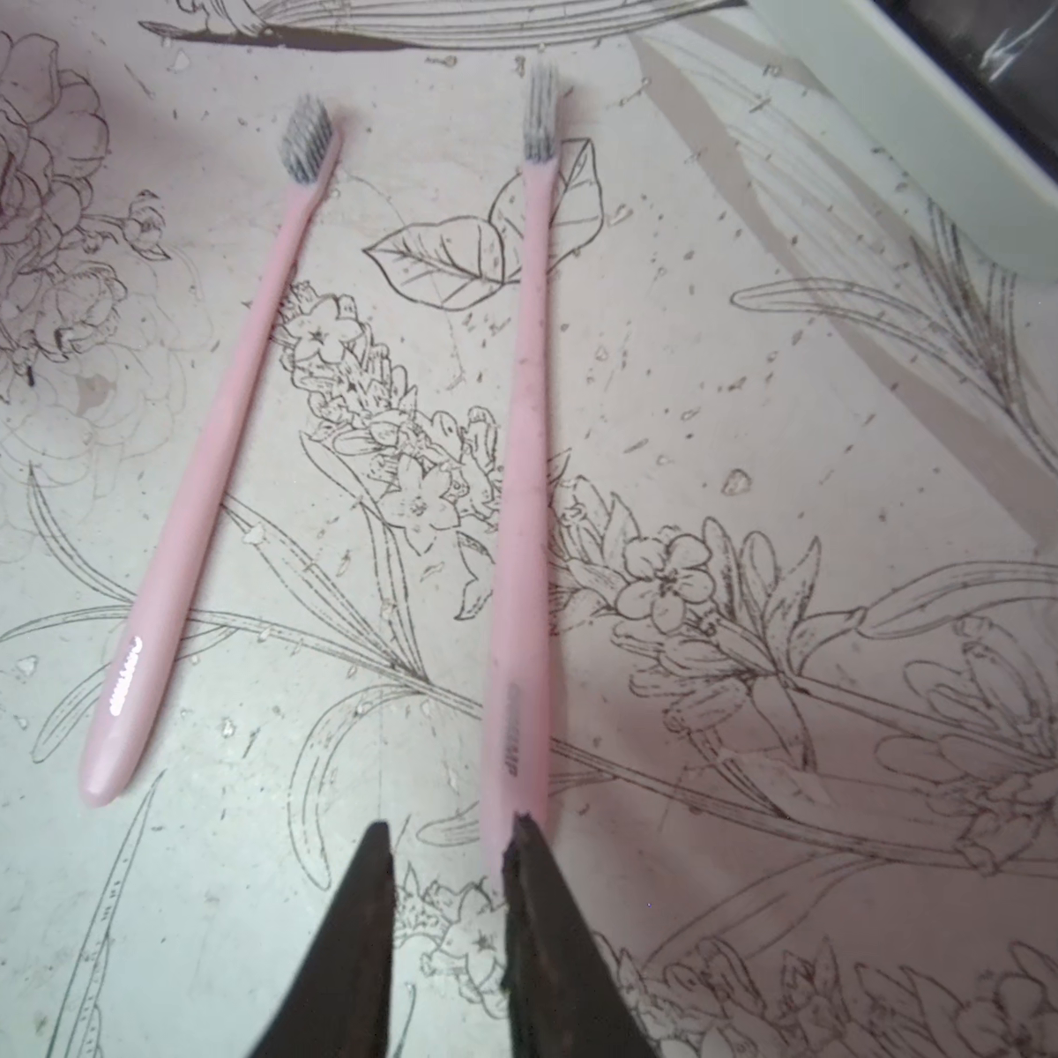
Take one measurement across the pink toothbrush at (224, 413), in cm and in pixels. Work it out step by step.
Real span ≈ 18.0 cm
Edge pixels: (95, 806), (324, 110)
Span in the image = √((324 - 95)² + (806 - 110)²) = 733 px
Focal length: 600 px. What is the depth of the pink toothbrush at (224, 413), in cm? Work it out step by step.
Depth = focal length × real span / span in the image = 600 × 18.0 / 733 = 14.7 cm
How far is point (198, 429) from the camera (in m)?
0.169
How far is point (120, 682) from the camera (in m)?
0.151
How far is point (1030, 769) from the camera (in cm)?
11.9
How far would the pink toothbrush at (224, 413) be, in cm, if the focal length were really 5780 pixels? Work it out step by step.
Depth = focal length × real span / span in the image = 5780 × 18.0 / 733 = 141.9 cm
